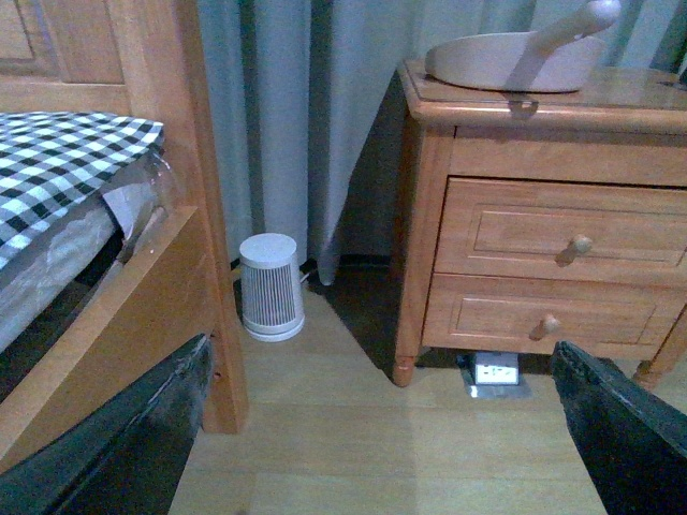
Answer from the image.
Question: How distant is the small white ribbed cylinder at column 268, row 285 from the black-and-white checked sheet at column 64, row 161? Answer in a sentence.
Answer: The segment joining the black-and-white checked sheet and the small white ribbed cylinder has a length of 54cm.

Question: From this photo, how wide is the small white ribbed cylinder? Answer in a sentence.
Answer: To fit around the small white ribbed cylinder, the fingers should spread 12cm.

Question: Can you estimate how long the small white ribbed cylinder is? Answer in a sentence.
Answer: In real life, the small white ribbed cylinder is about 22cm long.

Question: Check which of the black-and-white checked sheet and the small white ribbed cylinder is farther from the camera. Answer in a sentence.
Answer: Of the black-and-white checked sheet and the small white ribbed cylinder, the camera is farther from the small white ribbed cylinder.

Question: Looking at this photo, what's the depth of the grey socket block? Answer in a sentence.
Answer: As far as I can tell, the grey socket block is 76cm from the camera.

